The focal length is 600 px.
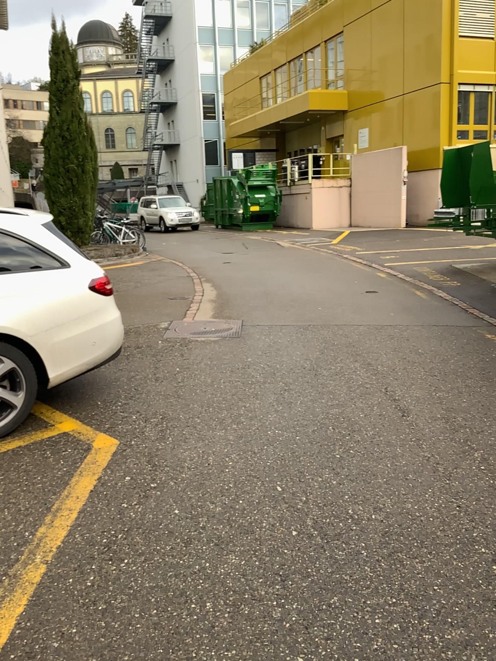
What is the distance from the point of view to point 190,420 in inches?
160

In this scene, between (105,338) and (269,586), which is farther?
(105,338)

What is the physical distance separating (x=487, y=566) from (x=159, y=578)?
135 centimetres

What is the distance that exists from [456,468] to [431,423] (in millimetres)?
640

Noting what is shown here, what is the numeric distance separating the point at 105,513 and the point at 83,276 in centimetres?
179

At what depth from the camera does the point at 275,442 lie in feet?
12.2

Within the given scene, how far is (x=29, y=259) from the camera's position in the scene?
416 cm

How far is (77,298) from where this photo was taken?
4109mm

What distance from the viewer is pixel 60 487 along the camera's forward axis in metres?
3.19

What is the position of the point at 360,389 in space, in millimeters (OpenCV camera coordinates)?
(857, 447, 4626)

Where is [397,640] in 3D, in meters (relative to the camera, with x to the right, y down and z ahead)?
(0.52, 1.08, 2.14)

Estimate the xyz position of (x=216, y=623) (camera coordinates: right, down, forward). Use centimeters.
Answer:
(-12, 107, 223)

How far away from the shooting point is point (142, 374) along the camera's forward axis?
489 cm

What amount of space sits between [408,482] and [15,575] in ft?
6.39

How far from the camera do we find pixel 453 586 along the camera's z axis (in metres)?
2.40

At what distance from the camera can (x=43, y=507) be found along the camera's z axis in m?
2.99

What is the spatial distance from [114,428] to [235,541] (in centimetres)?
151

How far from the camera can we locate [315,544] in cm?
269

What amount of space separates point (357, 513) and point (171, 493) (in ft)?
3.11
